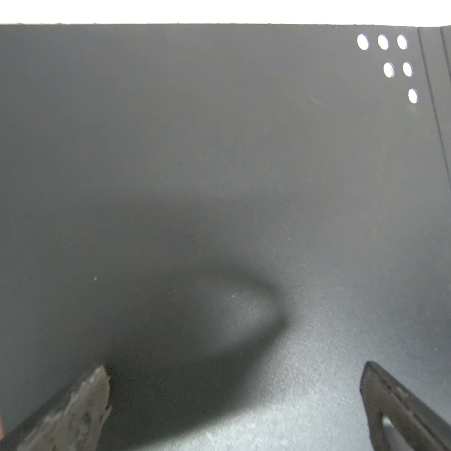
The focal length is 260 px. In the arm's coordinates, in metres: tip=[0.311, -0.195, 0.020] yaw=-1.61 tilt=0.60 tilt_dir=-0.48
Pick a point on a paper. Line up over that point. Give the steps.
Paper: at (398, 16)
Where the gripper would land: (219, 361)
Offset right in the picture ≈ 0.106 m
Offset up in the picture ≈ 0.169 m
Picture right, in the arm's axes = (cos(yaw), sin(yaw)) = (cos(-1.61), sin(-1.61)) = (-0.039, -0.999)
Picture up, in the arm's axes = (-sin(yaw), cos(yaw)) = (0.999, -0.039)
Move = offset right * picture right + offset up * picture up = 0.106 * (-0.039, -0.999) + 0.169 * (0.999, -0.039) = (0.165, -0.112) m
New position = tip + move = (0.311, -0.195) + (0.165, -0.112) = (0.476, -0.307) m
Length of the move = sqrt(0.165^2 + (-0.112)^2) = 0.199 m
Already lined up (within 0.02 m)? 0.199 >= 0.02, so no
